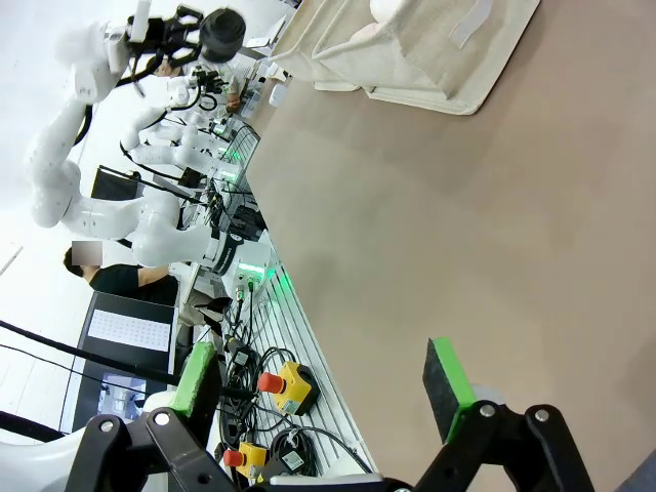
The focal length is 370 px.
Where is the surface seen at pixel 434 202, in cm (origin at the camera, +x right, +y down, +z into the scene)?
(10.6, -5.2, 36.1)

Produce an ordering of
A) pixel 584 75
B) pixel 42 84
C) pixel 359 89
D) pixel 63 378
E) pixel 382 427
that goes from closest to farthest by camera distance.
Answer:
pixel 584 75 < pixel 382 427 < pixel 359 89 < pixel 63 378 < pixel 42 84

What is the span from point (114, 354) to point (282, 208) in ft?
2.860

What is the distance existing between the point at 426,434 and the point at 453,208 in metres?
0.203

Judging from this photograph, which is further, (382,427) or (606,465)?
(382,427)

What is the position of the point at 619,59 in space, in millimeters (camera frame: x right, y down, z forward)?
(237, -158, 204)

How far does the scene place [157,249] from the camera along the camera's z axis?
93.1 centimetres

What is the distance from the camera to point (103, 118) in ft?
11.895

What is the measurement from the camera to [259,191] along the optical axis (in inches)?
36.51

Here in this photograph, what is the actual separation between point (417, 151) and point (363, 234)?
0.120 metres

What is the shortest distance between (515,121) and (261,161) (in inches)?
32.49

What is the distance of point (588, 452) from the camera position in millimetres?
160

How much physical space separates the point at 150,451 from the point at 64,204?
0.911 m

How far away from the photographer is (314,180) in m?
0.644

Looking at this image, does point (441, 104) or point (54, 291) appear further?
point (54, 291)

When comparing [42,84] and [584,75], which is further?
[42,84]

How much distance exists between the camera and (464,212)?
0.320 meters

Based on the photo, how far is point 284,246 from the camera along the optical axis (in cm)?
65.8

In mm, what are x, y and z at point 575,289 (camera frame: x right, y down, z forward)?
(164, 24, 209)

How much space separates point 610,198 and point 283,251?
52.7 cm

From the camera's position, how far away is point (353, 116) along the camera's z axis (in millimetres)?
599

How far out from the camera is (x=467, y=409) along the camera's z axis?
10.0 centimetres

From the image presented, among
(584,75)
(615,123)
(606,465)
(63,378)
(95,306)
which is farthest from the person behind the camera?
(63,378)
